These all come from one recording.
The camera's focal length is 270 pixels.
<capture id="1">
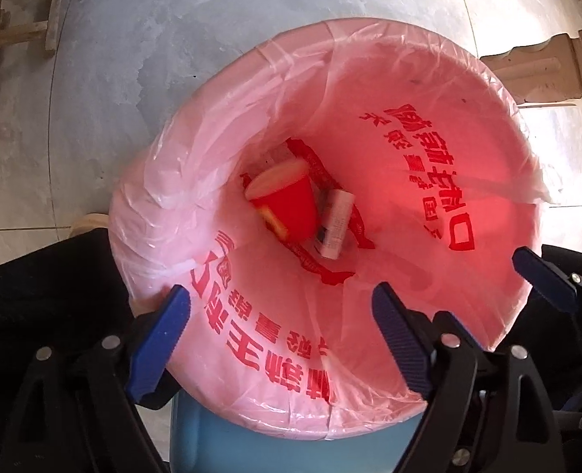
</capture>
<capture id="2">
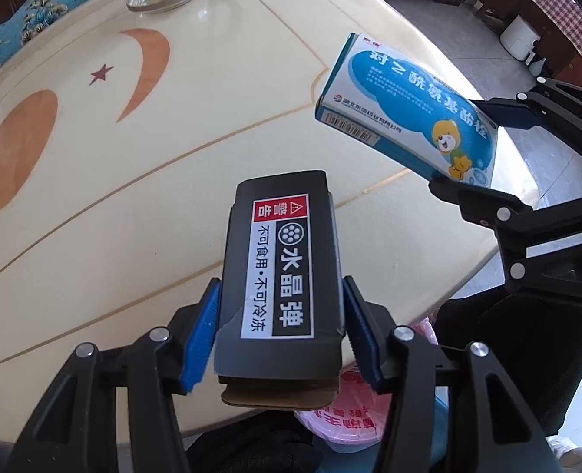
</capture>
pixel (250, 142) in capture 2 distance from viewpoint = 8.7 inches
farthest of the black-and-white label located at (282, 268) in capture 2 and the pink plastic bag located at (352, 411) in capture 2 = the pink plastic bag
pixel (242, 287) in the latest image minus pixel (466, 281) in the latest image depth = -4.4 inches
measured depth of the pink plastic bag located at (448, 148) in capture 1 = 7.0 inches
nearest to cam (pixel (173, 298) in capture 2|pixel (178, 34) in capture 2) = pixel (173, 298) in capture 2
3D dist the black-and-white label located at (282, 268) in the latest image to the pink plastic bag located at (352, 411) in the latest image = 19.2 inches
